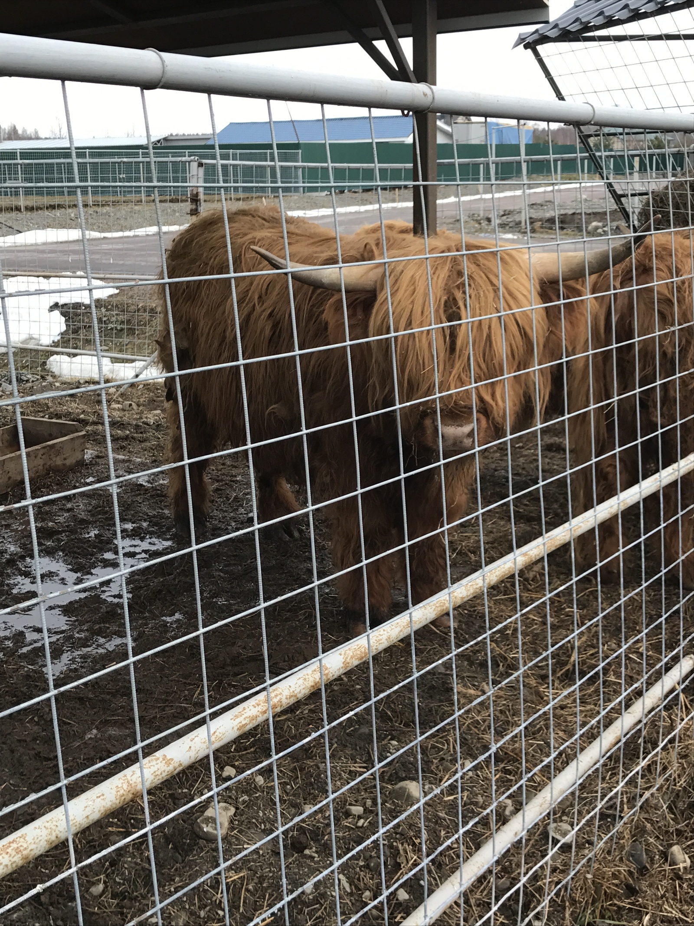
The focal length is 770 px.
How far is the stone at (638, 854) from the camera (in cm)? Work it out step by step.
Endpoints: (633, 841), (641, 872)
True span ≈ 9.3 cm
Span in the image = √((641 - 633)² + (872 - 841)²) = 32 px
Depth = focal length · true span / span in the image = 770 · 9.3 / 32 = 223.8 cm
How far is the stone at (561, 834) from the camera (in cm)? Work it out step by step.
Endpoints: (549, 833), (574, 833)
True span ≈ 7.2 cm
Span in the image = 574 - 549 = 25 px
Depth = focal length · true span / span in the image = 770 · 7.2 / 25 = 221.8 cm
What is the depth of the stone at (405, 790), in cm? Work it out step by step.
Endpoints: (390, 793), (420, 793)
True span ≈ 9.3 cm
Span in the image = 420 - 390 = 30 px
Depth = focal length · true span / span in the image = 770 · 9.3 / 30 = 238.7 cm
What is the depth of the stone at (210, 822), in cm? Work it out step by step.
Endpoints: (220, 802), (206, 840)
True span ≈ 11.9 cm
Span in the image = √((220 - 206)² + (840 - 802)²) = 40 px
Depth = focal length · true span / span in the image = 770 · 11.9 / 40 = 229.1 cm
